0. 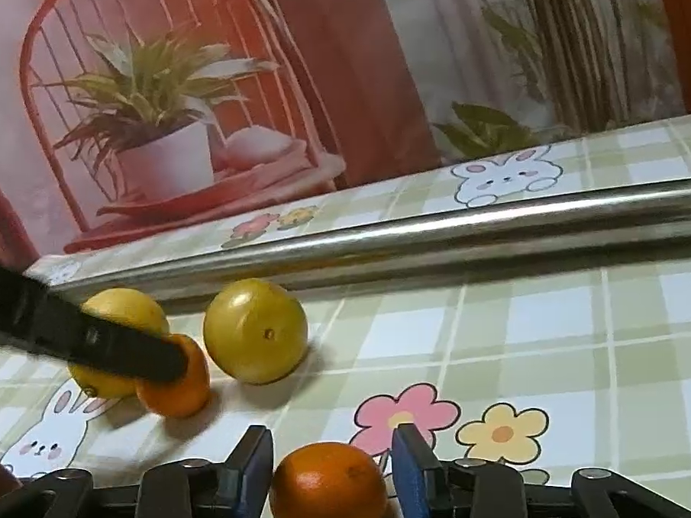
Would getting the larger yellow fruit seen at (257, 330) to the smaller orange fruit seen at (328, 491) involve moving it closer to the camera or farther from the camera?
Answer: closer
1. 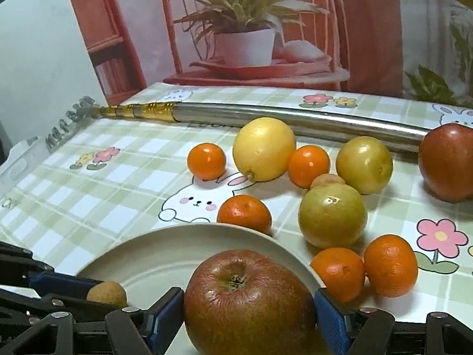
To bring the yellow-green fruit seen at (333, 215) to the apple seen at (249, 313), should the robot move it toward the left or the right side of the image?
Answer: left
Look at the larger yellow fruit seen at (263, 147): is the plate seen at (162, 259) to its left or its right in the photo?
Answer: left
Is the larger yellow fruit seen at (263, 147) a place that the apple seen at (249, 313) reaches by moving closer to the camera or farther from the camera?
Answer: farther
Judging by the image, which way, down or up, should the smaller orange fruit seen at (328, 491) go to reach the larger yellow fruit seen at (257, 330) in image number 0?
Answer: up
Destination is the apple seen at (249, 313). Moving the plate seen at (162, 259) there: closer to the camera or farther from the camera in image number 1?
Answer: closer
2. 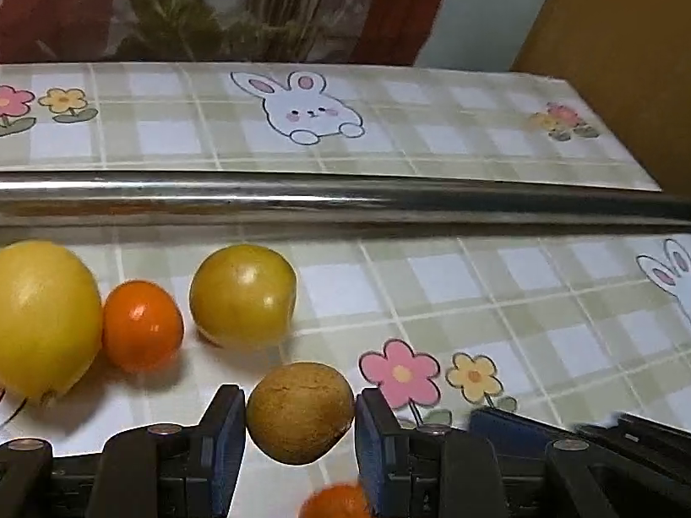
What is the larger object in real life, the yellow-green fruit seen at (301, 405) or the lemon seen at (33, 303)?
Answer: the lemon
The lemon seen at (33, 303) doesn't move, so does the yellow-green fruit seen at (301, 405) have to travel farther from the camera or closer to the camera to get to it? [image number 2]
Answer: farther
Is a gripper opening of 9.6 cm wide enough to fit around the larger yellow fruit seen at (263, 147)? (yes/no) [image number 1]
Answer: yes
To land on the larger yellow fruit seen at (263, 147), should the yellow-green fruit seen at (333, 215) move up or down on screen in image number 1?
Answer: up
